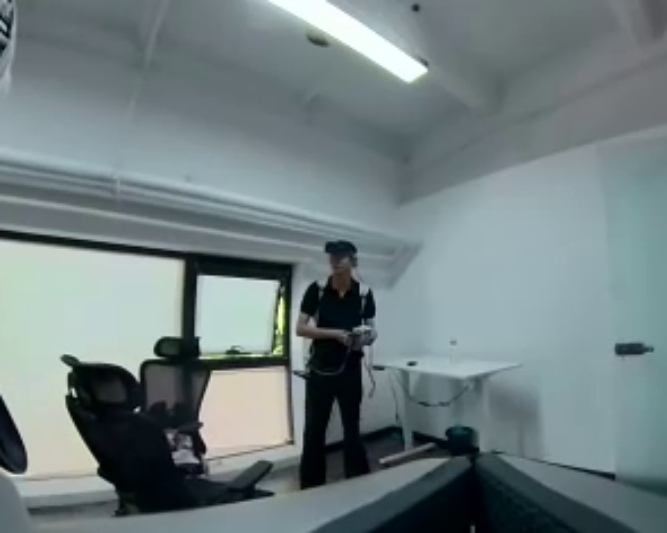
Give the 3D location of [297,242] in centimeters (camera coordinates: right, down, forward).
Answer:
(-34.1, -22.2, 340.5)

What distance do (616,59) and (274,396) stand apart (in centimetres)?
428.3

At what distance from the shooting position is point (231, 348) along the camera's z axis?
334.1 cm

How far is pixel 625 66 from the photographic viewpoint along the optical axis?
1.780 m

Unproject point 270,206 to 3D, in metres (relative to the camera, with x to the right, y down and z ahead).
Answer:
(-0.471, -0.436, 2.671)

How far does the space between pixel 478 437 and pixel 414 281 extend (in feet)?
5.487

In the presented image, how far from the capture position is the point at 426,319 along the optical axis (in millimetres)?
3292

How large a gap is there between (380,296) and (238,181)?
6.029 feet

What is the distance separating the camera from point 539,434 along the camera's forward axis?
6.716ft

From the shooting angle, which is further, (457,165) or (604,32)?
(457,165)

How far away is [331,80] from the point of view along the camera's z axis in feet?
10.031

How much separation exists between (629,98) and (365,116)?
2.530m

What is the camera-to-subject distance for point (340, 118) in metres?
3.535

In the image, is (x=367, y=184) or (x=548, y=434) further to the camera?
(x=367, y=184)

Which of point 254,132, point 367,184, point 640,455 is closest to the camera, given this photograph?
point 640,455

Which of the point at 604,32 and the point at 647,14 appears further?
the point at 604,32

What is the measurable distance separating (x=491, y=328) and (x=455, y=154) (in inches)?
70.69

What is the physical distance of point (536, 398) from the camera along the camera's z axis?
6.903ft

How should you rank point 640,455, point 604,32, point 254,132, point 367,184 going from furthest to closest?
point 367,184, point 254,132, point 604,32, point 640,455

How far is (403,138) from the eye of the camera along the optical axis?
3889mm

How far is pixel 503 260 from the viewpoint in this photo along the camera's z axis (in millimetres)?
2541

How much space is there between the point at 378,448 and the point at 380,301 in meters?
1.550

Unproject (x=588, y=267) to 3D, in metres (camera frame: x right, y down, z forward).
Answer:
(1.685, -0.017, 1.866)
